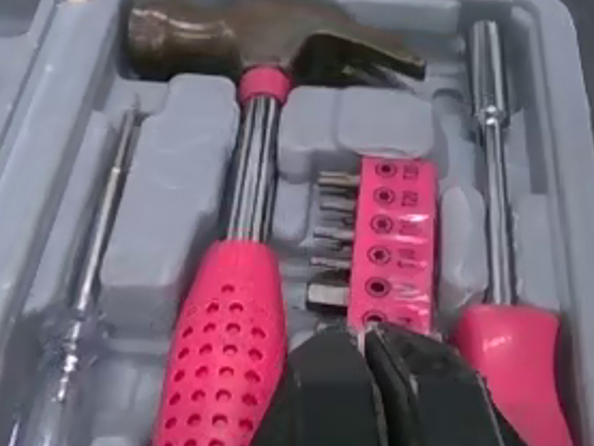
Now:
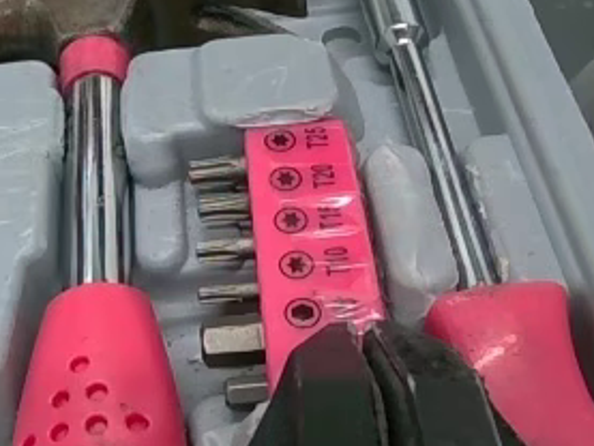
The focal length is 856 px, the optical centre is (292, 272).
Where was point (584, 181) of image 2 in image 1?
[588, 239]
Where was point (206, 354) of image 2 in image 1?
[309, 301]
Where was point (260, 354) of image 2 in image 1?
[344, 309]
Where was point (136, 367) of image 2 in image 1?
[262, 299]
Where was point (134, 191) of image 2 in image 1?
[278, 183]
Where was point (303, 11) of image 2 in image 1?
[421, 76]
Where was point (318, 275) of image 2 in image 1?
[392, 265]
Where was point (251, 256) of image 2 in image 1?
[350, 243]
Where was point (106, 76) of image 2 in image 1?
[272, 97]
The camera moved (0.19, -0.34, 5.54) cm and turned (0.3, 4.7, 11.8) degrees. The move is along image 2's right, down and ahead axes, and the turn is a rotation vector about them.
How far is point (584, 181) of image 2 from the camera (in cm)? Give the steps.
Same point in image 1: (588, 239)
Lens distortion: small
Without the rotation = (588, 239) rotated by (-0.3, -4.7, -11.8) degrees = (500, 193)
Parallax in x = 500 − 584 = -84 px
Pixels from centre = 500 − 292 = 208 px
Depth = (focal length × move right − pixels from centre × move ahead) / parallax = (856 × 0.19 − 208 × 5.54) / (-84) = (162.64 − 1152.32) / (-84) = -989.68 / (-84) = 11.8 cm
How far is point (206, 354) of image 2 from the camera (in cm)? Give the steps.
Same point in image 1: (309, 301)
Lens distortion: small
Without the rotation = (309, 301) rotated by (-0.3, -4.7, -11.8) degrees = (245, 309)
Parallax in y = 309 − 354 = -45 px
Pixels from centre = 309 − 272 = 37 px
Depth = (focal length × move down − pixels from centre × move ahead) / parallax = (856 × (-0.34) − 37 × 5.54) / (-45) = (-291.04 − 204.98) / (-45) = -496.02 / (-45) = 11.0 cm
